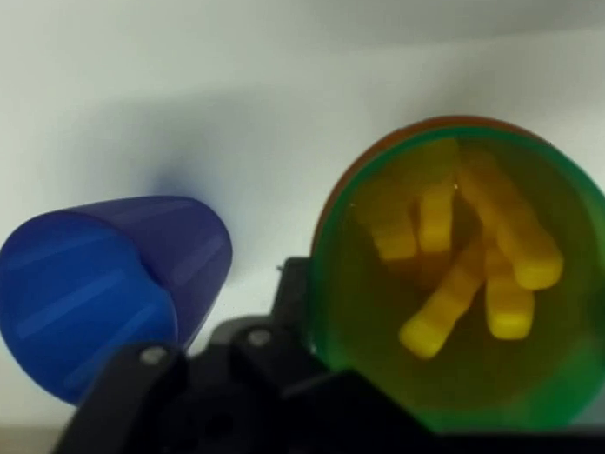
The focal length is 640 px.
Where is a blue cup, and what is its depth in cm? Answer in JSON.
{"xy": [111, 266], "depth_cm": 30.5}
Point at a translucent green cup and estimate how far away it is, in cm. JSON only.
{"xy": [494, 383], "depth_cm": 17.3}
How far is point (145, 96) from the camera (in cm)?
29.5
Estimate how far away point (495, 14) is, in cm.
24.7
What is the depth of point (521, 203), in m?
0.181
